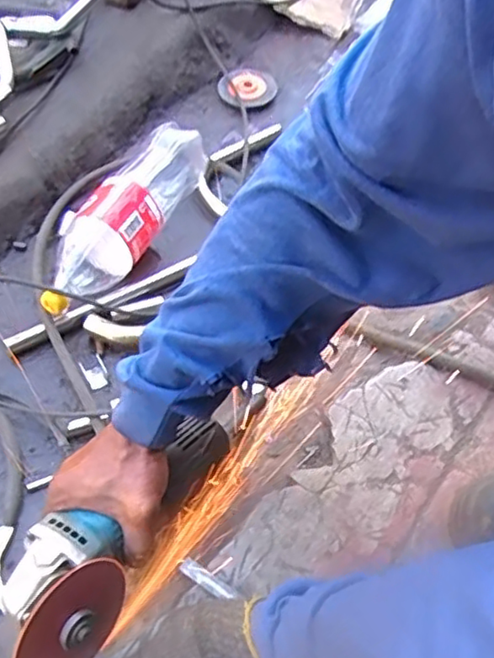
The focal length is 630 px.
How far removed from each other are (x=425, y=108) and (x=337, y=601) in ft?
0.818

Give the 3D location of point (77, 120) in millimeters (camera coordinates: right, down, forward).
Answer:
(-255, -296, 985)

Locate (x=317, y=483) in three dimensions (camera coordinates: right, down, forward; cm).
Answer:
(6.0, 13.7, 53.6)

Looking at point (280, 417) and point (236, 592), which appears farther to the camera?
point (280, 417)

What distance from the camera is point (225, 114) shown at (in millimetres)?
1108

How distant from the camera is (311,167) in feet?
1.308

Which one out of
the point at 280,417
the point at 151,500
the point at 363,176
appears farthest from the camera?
the point at 280,417

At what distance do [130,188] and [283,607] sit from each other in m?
0.611

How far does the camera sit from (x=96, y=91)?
1032 millimetres

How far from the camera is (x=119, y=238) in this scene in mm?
802

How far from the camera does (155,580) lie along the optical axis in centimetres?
48.1

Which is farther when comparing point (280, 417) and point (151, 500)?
point (280, 417)

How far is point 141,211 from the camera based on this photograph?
2.710 ft

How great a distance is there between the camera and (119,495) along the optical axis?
441mm

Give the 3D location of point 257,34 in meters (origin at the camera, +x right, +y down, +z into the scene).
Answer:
(0.012, -0.509, 1.239)

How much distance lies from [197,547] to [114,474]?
10.6 centimetres

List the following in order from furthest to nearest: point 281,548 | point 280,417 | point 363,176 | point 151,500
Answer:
1. point 280,417
2. point 281,548
3. point 151,500
4. point 363,176

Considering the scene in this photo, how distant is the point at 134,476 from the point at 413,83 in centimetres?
29.7

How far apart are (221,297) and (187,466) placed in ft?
0.549

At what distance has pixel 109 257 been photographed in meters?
0.808

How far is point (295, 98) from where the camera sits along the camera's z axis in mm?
1133

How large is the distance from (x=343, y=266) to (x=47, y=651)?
320 mm

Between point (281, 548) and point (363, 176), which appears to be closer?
point (363, 176)
